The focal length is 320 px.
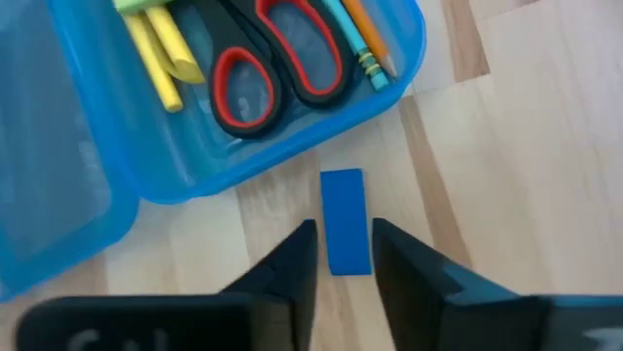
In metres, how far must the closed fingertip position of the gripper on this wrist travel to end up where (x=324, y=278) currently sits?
0.039

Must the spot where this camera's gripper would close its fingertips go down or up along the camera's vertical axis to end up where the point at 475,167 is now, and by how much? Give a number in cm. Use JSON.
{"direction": "up", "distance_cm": 2.4}

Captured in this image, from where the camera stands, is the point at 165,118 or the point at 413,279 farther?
the point at 165,118

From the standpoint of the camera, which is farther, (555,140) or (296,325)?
(555,140)

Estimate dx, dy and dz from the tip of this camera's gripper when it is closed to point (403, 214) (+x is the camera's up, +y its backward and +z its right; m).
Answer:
(0.004, -0.024, 0.027)

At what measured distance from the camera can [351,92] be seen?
145 mm

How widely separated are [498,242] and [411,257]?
0.070 meters

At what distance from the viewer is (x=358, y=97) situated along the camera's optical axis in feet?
0.472

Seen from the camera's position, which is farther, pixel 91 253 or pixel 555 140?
pixel 91 253

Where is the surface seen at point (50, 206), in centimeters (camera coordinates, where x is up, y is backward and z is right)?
(-1.6, -17.9, -15.2)

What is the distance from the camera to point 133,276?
16.4 cm

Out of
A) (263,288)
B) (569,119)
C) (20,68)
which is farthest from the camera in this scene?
(20,68)

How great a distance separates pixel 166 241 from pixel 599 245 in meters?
0.189

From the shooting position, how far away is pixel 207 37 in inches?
6.33

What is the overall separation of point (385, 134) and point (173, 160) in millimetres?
106

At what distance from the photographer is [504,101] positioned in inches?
5.05

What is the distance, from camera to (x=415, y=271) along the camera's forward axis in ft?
0.229

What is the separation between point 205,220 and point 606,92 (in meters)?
0.180

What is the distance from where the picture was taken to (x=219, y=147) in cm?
15.9

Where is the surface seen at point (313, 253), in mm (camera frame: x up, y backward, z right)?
(-20, -84, 0)

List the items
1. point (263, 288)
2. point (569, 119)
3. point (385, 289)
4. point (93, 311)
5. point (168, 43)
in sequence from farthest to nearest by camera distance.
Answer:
point (168, 43) > point (569, 119) > point (385, 289) > point (263, 288) > point (93, 311)

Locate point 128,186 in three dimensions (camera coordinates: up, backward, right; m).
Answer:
(-0.004, -0.166, -0.098)

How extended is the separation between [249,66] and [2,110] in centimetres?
16.5

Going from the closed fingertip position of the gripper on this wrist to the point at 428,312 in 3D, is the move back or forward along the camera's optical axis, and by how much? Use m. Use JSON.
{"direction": "back", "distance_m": 0.046}

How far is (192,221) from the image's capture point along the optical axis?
16.0cm

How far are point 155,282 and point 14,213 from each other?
0.339 ft

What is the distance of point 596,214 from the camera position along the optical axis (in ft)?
0.384
